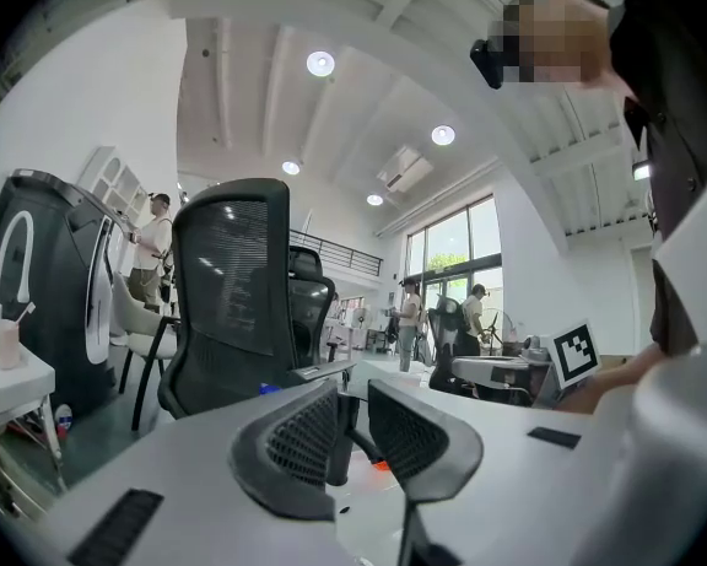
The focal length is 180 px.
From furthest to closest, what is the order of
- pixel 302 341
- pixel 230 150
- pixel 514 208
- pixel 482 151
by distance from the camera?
pixel 230 150 → pixel 482 151 → pixel 514 208 → pixel 302 341

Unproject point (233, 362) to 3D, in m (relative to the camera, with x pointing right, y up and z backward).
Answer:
(-0.273, -0.180, -0.358)

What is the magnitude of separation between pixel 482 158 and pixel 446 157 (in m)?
0.960

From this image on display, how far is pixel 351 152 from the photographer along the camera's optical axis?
5.009 m

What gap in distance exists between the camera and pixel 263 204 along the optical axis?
0.272 metres

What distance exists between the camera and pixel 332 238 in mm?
6559

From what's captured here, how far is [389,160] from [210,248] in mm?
5697

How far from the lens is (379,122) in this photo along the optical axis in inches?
149.30

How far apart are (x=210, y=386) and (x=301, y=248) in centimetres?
77.8

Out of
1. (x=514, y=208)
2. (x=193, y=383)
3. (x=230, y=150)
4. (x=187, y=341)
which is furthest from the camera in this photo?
(x=230, y=150)

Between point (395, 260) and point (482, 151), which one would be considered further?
point (395, 260)

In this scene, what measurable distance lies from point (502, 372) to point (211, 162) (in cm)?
771.3

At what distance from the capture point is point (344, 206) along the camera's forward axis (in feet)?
21.759

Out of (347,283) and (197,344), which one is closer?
(197,344)

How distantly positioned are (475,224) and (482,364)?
5.304 metres

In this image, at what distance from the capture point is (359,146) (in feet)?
15.410

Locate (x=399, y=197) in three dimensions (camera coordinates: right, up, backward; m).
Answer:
(1.605, 3.027, -6.123)

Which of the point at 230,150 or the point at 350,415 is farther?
the point at 230,150

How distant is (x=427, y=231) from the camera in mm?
6023

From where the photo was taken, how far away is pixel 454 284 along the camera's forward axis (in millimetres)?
4640

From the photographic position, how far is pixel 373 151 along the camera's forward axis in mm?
4724

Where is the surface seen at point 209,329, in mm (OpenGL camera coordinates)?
(-364, -115, -391)

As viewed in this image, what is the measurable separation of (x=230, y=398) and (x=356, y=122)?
584.2 cm
